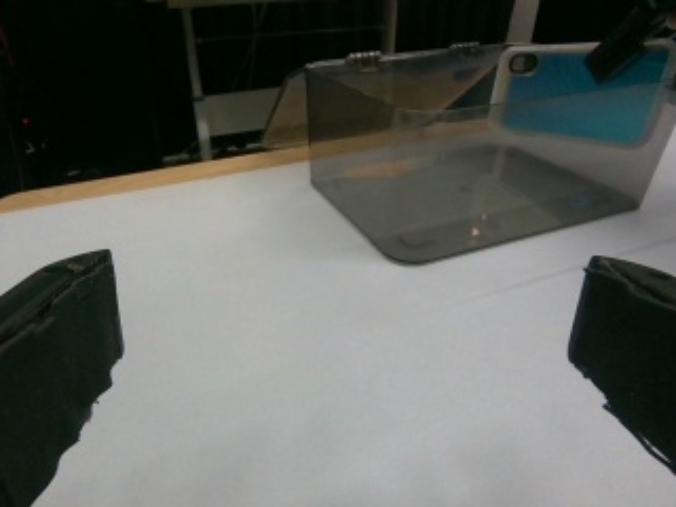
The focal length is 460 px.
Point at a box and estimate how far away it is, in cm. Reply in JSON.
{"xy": [459, 172], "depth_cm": 26.6}
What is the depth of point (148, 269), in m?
0.302
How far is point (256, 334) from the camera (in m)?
0.245
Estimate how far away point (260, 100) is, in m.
1.764
